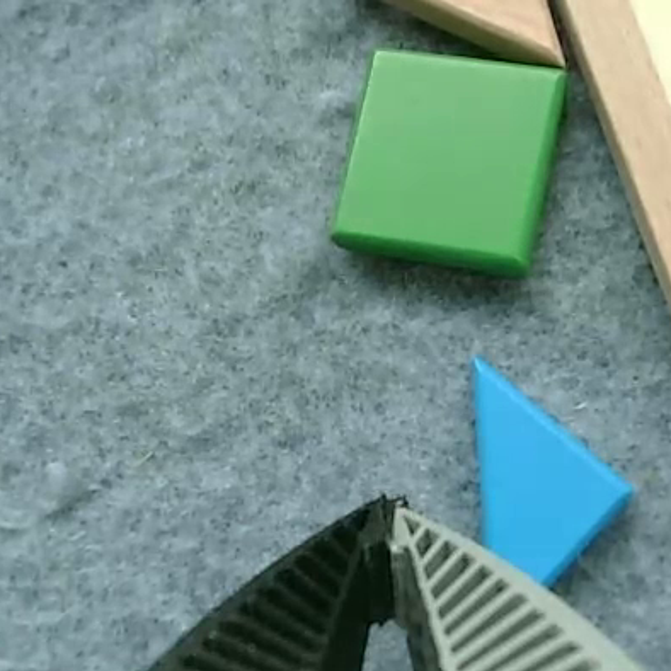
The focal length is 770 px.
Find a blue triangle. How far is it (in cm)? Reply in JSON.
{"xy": [539, 479], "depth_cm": 12.6}
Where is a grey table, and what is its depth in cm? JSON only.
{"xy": [89, 341], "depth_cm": 15.2}
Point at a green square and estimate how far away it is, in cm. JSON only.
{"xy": [453, 157], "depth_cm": 13.2}
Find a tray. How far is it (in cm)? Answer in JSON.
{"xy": [666, 256], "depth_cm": 12.6}
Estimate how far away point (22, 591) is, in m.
0.150
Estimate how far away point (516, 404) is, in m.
0.128
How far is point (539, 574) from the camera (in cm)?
12.5
